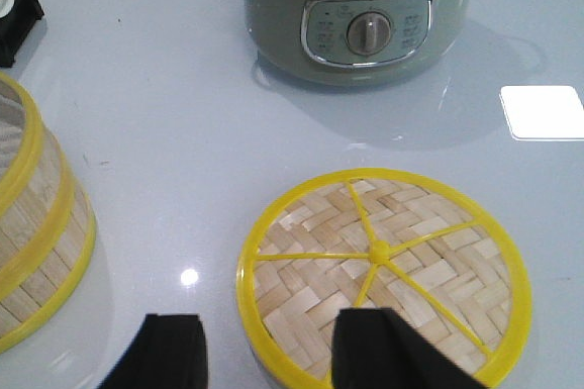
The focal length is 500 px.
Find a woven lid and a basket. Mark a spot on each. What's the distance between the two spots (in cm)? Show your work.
Woven lid: pixel (372, 238), depth ~ 37.9 cm
Basket: pixel (16, 219), depth ~ 34.4 cm
Difference across the image ~ 25.3 cm
Depth difference = 37.9 - 34.4 = 3.5 cm
Distance = sqrt(difference across the image**2 + depth difference**2) = sqrt(25.3**2 + 3.5**2) = 25.5 cm
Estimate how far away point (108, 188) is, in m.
0.484
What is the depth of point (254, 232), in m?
0.415
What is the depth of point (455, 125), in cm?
50.1
